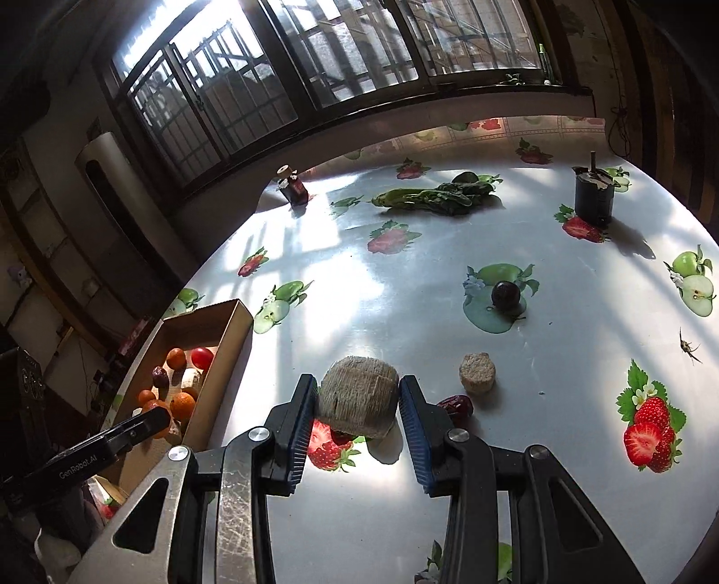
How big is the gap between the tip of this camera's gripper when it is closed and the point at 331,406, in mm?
24

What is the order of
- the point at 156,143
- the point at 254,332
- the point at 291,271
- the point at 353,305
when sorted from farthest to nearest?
the point at 156,143 > the point at 291,271 > the point at 254,332 > the point at 353,305

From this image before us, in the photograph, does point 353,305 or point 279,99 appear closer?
point 353,305

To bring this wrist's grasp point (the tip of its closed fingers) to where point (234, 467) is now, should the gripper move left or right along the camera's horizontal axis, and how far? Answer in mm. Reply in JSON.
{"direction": "left", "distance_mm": 34}

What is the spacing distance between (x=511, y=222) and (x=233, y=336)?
1.223 feet

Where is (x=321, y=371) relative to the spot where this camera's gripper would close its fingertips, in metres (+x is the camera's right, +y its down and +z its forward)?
(-0.033, 0.021, 0.124)

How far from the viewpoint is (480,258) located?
0.902 ft

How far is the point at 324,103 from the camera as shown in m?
1.12

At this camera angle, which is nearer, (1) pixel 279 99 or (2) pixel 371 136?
(2) pixel 371 136

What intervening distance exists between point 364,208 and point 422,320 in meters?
0.29

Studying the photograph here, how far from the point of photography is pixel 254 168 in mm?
1333

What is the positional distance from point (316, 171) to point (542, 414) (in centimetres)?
70.8

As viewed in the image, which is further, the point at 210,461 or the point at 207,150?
the point at 207,150

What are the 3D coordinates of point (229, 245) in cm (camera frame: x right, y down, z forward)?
(-29.0, -14.8, 57.6)

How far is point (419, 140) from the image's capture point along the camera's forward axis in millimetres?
508

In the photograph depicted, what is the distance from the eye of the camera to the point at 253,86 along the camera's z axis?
3.682 ft

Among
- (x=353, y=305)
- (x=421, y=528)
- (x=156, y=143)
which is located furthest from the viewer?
(x=156, y=143)

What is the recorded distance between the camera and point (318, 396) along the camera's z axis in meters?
0.11

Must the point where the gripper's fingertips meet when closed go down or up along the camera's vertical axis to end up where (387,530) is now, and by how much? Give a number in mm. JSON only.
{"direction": "down", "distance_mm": 108}

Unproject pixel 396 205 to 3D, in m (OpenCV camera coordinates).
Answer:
(0.065, -0.166, 0.411)

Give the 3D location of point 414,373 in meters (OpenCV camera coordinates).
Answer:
(0.048, 0.051, 0.216)

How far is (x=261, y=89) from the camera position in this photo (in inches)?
44.80

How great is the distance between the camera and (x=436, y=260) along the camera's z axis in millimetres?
299

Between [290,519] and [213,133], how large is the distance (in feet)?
6.21

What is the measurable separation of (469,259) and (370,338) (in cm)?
14.0

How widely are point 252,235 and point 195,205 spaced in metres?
1.45

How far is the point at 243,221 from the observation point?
1633 millimetres
